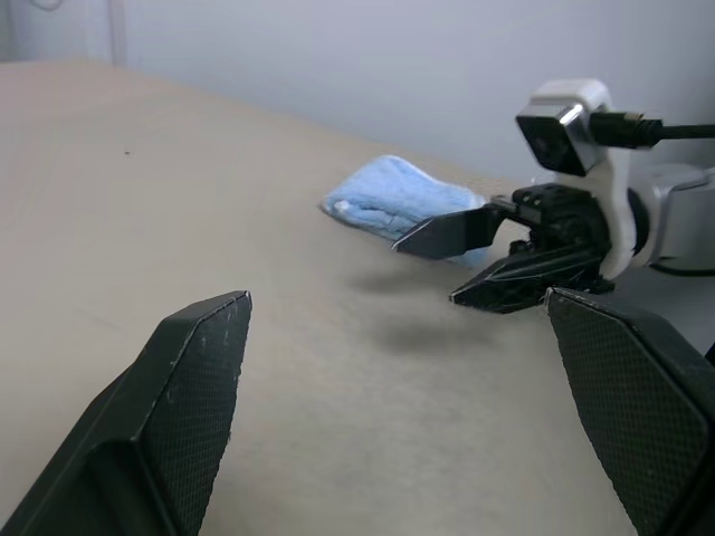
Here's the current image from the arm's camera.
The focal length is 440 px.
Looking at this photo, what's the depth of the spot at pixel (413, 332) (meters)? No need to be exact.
0.29 meters.
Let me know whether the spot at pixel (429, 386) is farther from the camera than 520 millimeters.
No.
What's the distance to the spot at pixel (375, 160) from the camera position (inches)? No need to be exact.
19 inches.
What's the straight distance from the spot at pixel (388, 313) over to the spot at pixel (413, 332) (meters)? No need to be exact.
0.02 meters.
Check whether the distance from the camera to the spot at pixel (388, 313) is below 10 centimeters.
No.
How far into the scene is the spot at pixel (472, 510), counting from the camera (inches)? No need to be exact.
8 inches.
